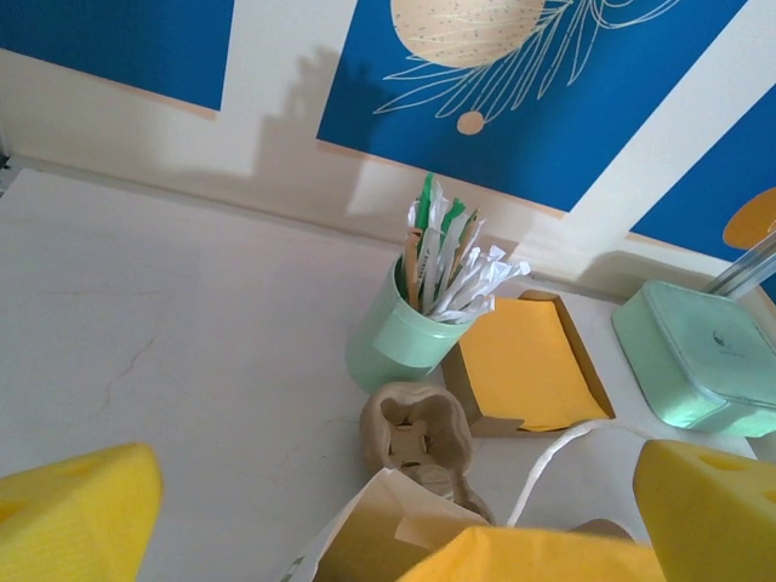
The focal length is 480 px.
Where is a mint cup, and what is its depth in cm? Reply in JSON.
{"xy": [397, 344], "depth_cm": 49.9}
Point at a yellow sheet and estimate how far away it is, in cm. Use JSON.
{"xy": [524, 372], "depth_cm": 62.5}
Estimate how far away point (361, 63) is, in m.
0.568
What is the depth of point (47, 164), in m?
0.634
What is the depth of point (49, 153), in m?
0.627
